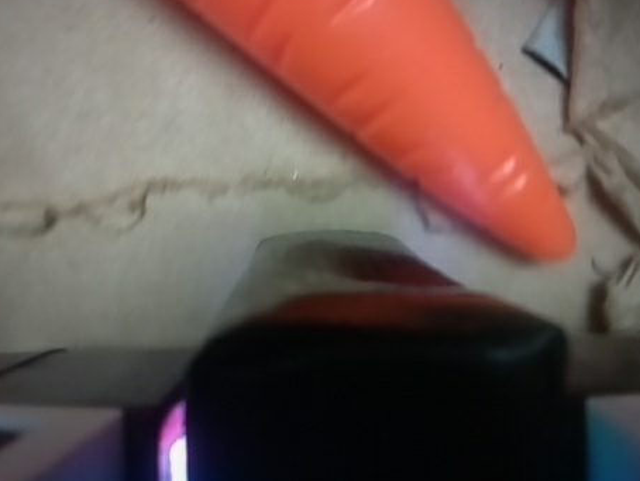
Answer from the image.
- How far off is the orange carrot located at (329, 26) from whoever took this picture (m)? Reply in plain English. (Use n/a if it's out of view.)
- 0.050 m or so.
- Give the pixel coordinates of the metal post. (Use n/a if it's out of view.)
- n/a
